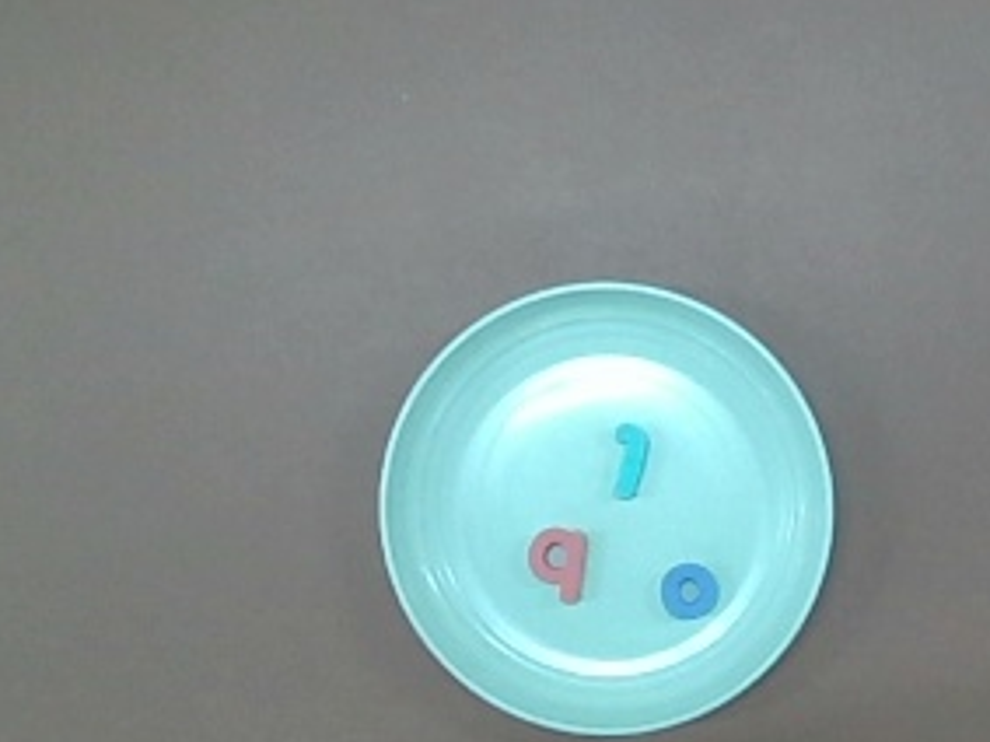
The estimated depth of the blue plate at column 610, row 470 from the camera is 609 millimeters.
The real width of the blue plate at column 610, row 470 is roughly 196 millimeters.
